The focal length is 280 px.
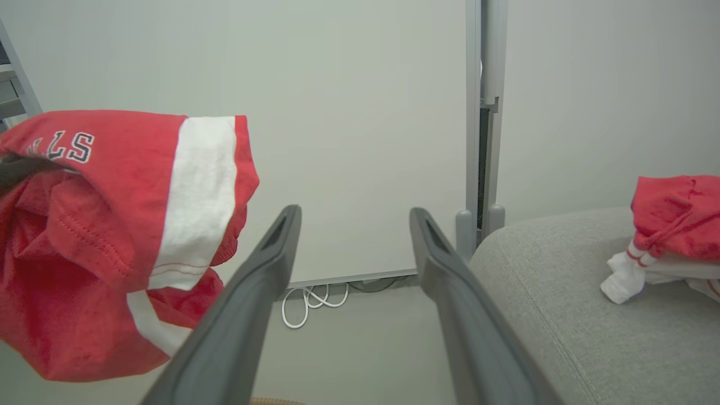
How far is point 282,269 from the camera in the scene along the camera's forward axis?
3.23 inches

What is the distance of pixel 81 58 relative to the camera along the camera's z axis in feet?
1.77

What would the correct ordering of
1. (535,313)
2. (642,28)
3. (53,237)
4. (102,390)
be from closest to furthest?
(53,237) < (535,313) < (642,28) < (102,390)

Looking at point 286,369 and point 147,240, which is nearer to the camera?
point 147,240

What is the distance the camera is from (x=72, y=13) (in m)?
0.51

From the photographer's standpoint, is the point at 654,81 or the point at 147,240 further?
the point at 654,81

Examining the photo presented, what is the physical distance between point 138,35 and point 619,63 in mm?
978

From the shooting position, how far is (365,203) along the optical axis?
67.0 cm

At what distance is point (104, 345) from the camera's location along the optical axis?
0.497ft

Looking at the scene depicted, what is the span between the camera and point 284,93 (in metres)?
0.57

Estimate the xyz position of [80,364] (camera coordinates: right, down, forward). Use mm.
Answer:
(-158, 94, 146)

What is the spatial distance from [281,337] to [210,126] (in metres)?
0.66

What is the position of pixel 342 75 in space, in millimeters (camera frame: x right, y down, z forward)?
(-31, -252, 556)

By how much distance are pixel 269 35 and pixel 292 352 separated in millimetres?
698

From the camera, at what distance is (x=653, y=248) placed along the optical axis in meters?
0.21

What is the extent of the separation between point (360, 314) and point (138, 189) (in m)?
0.68

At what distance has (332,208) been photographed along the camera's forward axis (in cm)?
67.6

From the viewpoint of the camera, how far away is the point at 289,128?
598 mm

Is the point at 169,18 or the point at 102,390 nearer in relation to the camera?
the point at 169,18

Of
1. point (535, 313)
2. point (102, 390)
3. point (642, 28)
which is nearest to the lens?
point (535, 313)

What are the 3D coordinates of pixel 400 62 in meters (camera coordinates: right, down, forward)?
(0.084, -0.275, 0.546)

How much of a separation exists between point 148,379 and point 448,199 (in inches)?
32.82

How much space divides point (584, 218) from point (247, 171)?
0.45m
